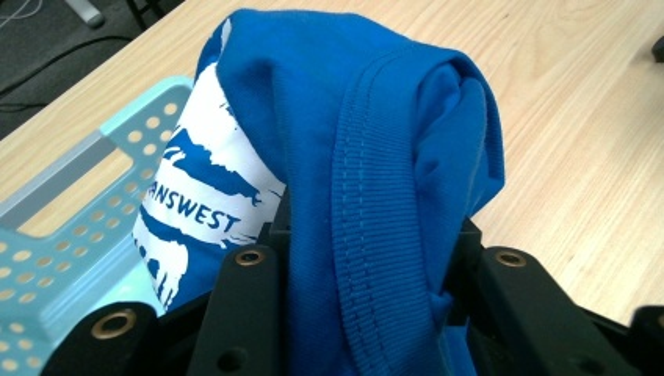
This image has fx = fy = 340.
Q1. Straight-line distance, the folded blue cloth near x=376, y=195 to the spot at pixel x=523, y=22? A rough figure will do.
A1. It comes to 340 mm.

Q2. I'm checking: the spot at pixel x=348, y=285 further than 94 mm from the camera?
A2. no

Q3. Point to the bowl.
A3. No bowl in view, so I can't say.

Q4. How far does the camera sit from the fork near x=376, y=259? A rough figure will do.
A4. I can't find the fork in this picture.

